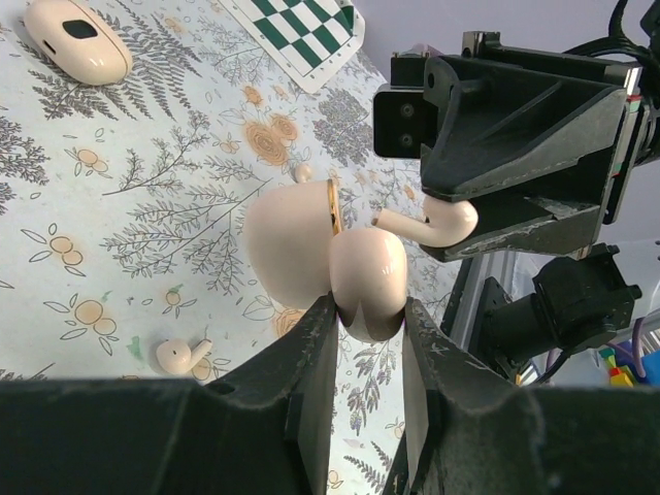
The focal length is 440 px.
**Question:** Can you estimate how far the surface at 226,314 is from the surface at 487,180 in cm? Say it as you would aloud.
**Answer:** Nineteen centimetres

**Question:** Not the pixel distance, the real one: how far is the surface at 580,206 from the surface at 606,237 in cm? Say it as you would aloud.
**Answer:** Sixty-four centimetres

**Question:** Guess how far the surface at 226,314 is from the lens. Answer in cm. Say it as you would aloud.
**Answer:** Twenty-seven centimetres

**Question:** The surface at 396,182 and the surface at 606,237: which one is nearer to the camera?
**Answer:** The surface at 396,182

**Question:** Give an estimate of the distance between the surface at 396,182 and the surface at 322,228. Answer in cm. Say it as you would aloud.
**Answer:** Forty-two centimetres

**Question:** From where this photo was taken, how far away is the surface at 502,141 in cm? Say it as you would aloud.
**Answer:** Fifteen centimetres

